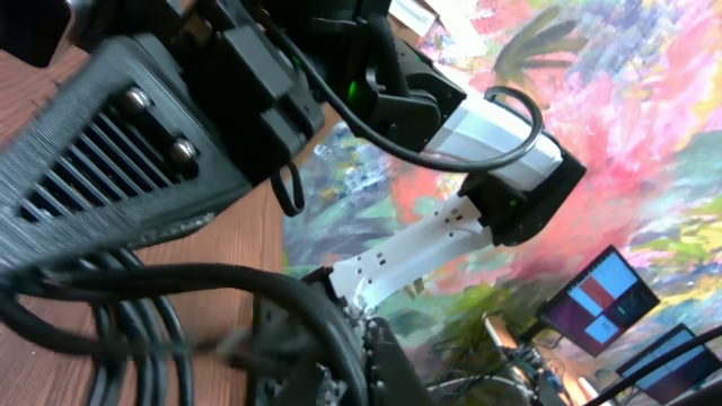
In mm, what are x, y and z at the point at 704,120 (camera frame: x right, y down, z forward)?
(1059, -259, 1124)

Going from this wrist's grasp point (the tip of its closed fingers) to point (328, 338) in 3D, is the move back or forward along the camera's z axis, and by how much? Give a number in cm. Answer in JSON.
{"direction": "back", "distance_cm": 2.0}

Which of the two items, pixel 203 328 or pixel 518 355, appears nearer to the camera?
pixel 203 328

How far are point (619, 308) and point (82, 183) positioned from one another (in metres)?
1.702

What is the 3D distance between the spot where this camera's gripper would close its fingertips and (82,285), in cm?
7.5

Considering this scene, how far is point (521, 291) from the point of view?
4.820ft

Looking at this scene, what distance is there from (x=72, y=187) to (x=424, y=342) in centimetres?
160.6

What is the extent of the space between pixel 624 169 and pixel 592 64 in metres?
0.423

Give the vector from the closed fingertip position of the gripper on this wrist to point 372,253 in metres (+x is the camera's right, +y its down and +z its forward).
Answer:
(0.014, 0.026, 0.352)

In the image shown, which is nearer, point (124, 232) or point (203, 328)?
point (124, 232)

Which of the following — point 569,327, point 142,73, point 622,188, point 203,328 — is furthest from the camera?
point 569,327

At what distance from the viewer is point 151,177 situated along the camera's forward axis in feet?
0.396

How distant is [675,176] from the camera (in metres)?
1.240

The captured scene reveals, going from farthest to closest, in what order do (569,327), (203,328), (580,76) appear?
(569,327) → (580,76) → (203,328)

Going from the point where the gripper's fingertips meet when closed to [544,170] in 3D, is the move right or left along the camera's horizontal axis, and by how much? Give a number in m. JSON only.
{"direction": "right", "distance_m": 0.186}

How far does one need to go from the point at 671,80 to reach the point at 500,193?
39.83 inches

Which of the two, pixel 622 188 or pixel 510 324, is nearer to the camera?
pixel 622 188

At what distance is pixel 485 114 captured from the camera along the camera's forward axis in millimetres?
290

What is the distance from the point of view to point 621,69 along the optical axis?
99.1 centimetres

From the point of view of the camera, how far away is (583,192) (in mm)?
1223

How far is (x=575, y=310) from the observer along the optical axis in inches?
51.76

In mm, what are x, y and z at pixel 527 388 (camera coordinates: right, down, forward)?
(532, 595, 1171)

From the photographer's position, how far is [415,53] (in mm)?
243

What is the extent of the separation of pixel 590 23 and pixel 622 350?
163.2 cm

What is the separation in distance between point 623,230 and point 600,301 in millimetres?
280

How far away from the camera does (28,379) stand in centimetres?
32.0

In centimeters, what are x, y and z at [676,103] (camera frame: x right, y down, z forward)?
(93.3, -29.9, 107.8)
